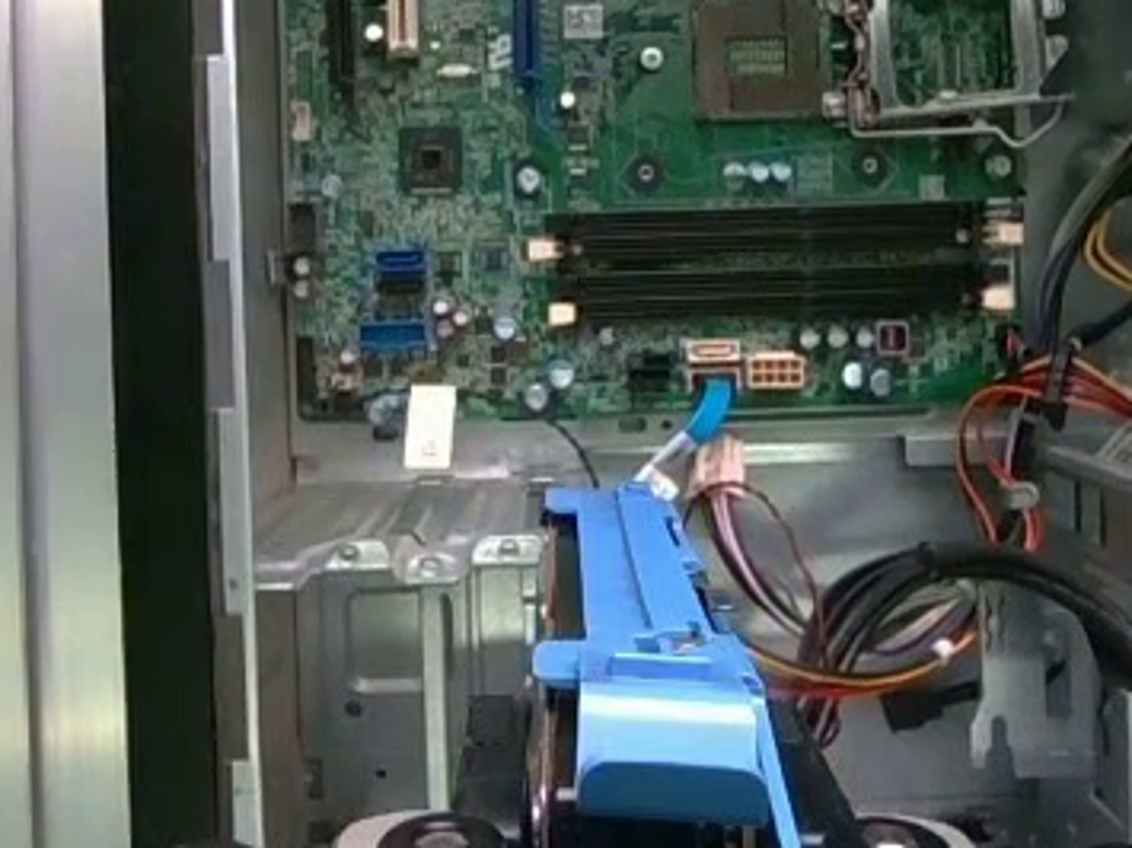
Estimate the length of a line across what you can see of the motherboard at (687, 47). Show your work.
Actual size ≈ 24.7 cm
Opposite edges: (284, 55), (1049, 41)
Size in the image = √((1049 - 284)² + (55 - 41)²) = 765 px
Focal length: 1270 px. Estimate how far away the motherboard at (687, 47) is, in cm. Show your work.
Depth = focal length × actual size / size in the image = 1270 × 24.7 / 765 = 41.0 cm
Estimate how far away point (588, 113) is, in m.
0.42
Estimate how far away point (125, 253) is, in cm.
26.4
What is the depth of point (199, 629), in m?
0.26
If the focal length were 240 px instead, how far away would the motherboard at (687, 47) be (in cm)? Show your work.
Depth = focal length × actual size / size in the image = 240 × 24.7 / 765 = 7.7 cm
